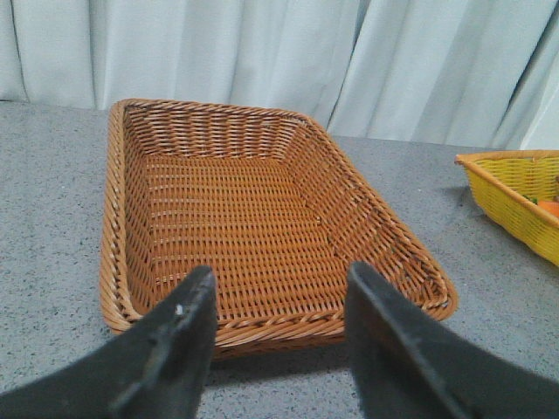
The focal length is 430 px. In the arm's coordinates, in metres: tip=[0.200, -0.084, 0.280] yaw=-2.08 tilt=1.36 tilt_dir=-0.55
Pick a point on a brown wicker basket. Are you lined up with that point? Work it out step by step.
Brown wicker basket: pixel (262, 328)
Going straight down, the gripper lands: below the image
Gap right in the image ≈ 0.017 m
Gap up in the image ≈ 0.085 m
Image right, in the arm's axes = (cos(yaw), sin(yaw)) = (cos(-2.08), sin(-2.08)) = (-0.487, -0.873)
Image up, in the arm's axes = (-sin(yaw), cos(yaw)) = (0.873, -0.487)
Move = gap right × image right + gap up × image up = 0.017 × (-0.487, -0.873) + 0.085 × (0.873, -0.487) = (0.066, -0.056) m
Goal = tip + move = (0.200, -0.084) + (0.066, -0.056) = (0.266, -0.140) m
Length of the move = √(0.066² + (-0.056)²) = 0.087 m
Lined up (within 0.02 m)? 0.087 ≥ 0.02, so no
